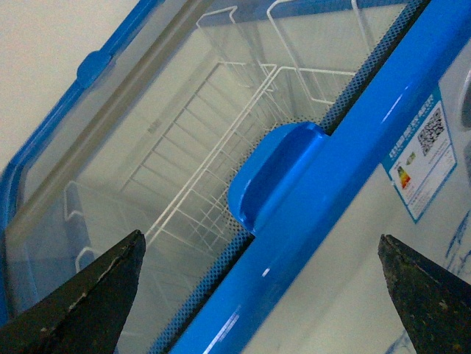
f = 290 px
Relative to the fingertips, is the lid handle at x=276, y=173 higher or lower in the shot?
higher

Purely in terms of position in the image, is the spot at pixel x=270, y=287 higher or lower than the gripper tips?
lower

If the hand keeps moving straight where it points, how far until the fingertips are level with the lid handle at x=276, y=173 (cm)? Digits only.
8.4

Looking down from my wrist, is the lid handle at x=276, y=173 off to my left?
no

